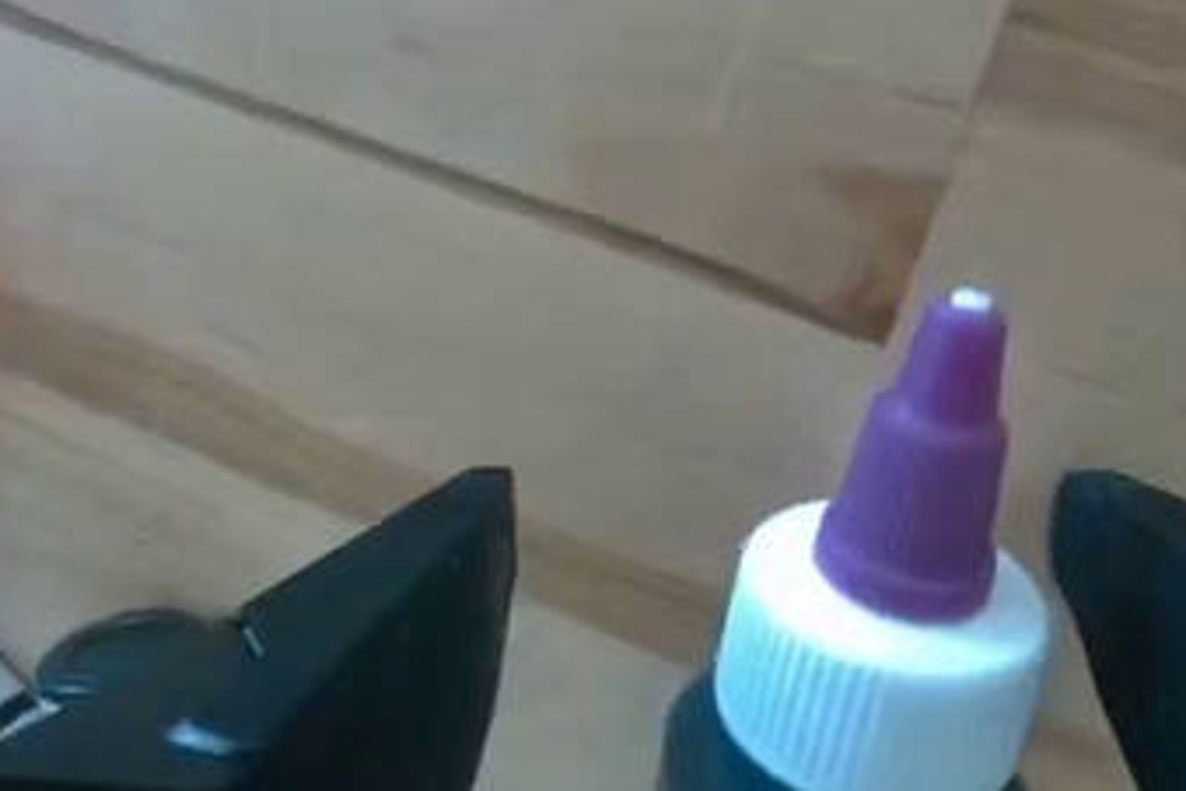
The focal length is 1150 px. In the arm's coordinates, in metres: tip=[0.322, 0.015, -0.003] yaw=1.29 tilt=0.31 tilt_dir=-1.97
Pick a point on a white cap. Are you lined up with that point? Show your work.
White cap: at (876, 708)
Spot straight below the gripper: (825, 531)
Error right in the image: about 0.009 m
Error up in the image: about 0.000 m
Image right, in the arm's axes = (cos(yaw), sin(yaw)) = (cos(1.29), sin(1.29)) = (0.277, 0.961)
Image up, in the arm's axes = (-sin(yaw), cos(yaw)) = (-0.961, 0.277)
Move = error right * image right + error up * image up = 0.009 * (0.277, 0.961) + 0.000 * (-0.961, 0.277) = (0.002, 0.009) m
New position = tip + move = (0.322, 0.015) + (0.002, 0.009) = (0.324, 0.024) m
Distance to move = sqrt(0.002^2 + 0.009^2) = 0.009 m
Lined up (within 0.02 m)? 0.009 < 0.02, so yes
